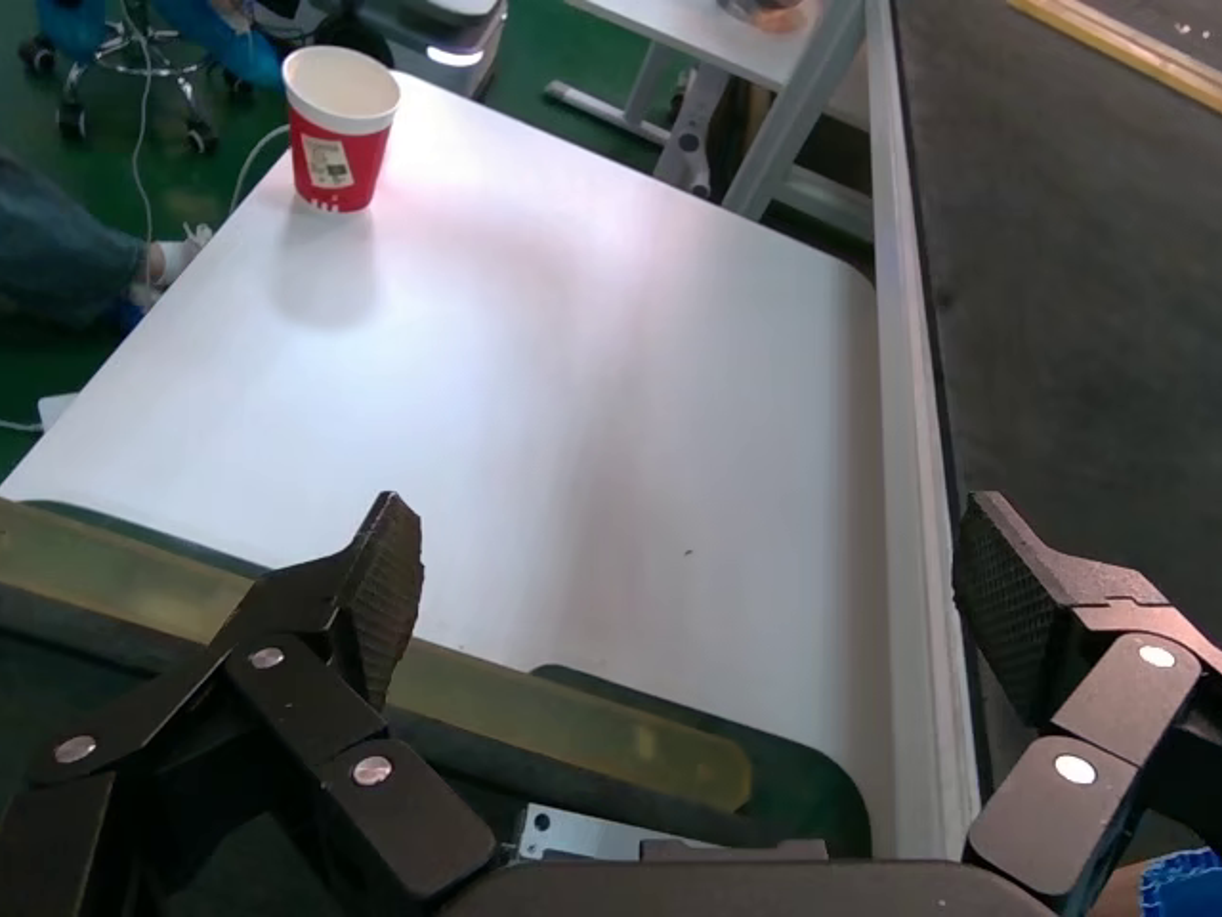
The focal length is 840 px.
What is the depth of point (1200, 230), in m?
0.69
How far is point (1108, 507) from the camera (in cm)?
42.8
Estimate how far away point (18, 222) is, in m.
1.26
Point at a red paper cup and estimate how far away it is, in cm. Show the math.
Pixel: (338, 115)
Opposite edges: (289, 129), (390, 129)
Span in the image = 390 - 289 = 101 px
Real span ≈ 7.7 cm
Distance = focal length × real span / span in the image = 840 × 7.7 / 101 = 64.0 cm
